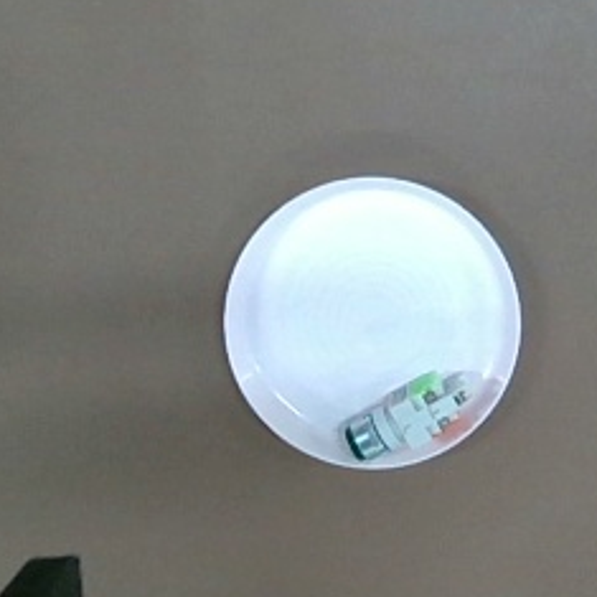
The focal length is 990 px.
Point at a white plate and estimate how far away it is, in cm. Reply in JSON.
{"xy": [372, 285], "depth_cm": 62.1}
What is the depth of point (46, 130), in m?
0.615
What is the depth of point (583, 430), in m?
0.634
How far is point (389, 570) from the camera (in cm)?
64.3
